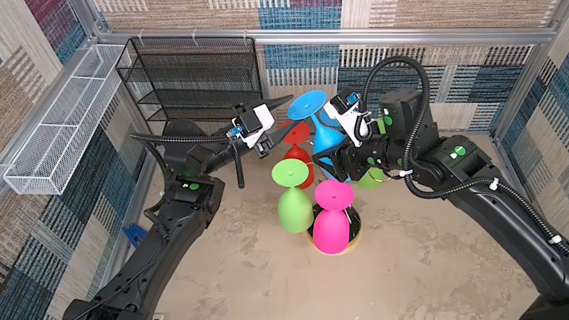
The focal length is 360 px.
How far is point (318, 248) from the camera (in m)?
0.810
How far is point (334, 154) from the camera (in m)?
0.600
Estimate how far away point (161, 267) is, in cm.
48.3
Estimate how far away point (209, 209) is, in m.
0.583
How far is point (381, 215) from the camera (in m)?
1.032
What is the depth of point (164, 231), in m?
0.513
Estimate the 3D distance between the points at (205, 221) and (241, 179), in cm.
8.8
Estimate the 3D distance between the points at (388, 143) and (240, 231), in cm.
57.8
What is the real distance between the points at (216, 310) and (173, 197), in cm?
42.1
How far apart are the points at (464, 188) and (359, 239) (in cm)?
54.7
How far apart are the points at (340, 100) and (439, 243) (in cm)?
58.5
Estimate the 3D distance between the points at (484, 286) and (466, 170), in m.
0.554
